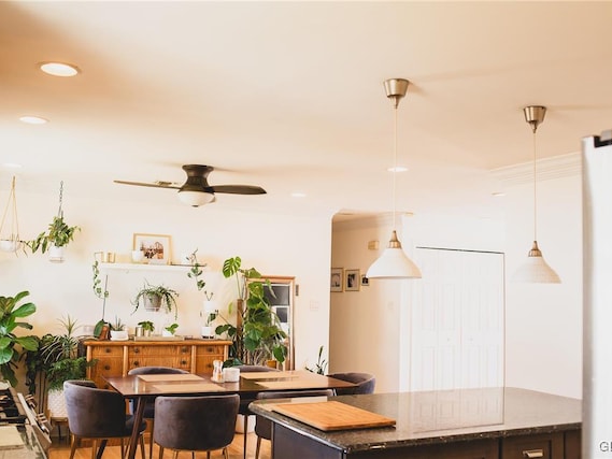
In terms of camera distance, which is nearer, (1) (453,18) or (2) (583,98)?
(1) (453,18)

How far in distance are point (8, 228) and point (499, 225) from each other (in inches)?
236

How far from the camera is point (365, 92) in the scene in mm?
3294

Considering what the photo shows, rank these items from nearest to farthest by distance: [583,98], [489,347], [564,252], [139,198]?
[583,98]
[564,252]
[139,198]
[489,347]

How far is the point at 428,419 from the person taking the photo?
302cm

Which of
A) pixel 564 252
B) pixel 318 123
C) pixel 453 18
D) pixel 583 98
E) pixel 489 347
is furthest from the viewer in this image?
pixel 489 347

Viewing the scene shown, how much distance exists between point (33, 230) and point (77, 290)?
0.75 m

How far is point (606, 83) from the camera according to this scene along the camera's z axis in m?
3.08

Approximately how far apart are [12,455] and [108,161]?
331cm

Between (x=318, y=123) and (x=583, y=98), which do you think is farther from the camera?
(x=318, y=123)

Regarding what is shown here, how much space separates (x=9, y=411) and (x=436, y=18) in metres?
2.56

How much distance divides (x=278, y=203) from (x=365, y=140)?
3.12 m

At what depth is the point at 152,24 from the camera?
8.19 ft

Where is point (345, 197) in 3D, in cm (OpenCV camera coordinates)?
(41, -33, 690)

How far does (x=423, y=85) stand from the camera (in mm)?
3148

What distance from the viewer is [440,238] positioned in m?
8.53

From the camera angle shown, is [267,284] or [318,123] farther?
[267,284]

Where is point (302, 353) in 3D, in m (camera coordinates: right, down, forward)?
(-0.04, 1.47, 7.95)

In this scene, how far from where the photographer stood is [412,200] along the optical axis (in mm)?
6945

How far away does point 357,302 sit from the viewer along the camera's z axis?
9149mm

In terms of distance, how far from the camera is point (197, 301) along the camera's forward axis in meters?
7.45

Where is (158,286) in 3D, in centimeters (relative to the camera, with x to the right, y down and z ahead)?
(-160, 62, 725)

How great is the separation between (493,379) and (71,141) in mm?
6548
